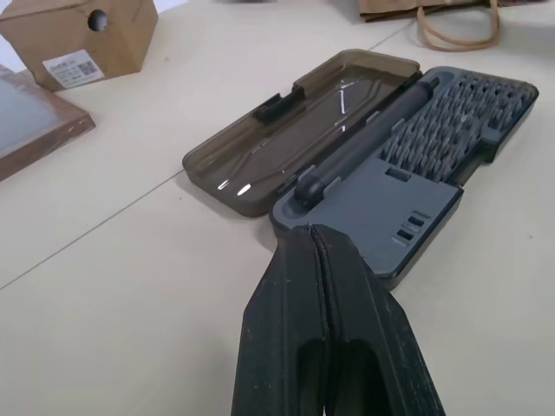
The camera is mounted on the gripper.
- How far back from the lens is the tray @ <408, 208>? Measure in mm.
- 175 mm.
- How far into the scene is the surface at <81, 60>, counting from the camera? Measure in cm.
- 38.1 cm.
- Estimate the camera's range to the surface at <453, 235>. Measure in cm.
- 17.7 cm.
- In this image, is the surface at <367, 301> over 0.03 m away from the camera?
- Yep.
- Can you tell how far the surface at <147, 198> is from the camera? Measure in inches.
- 9.3 in.
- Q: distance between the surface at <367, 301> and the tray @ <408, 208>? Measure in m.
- 0.123 m.
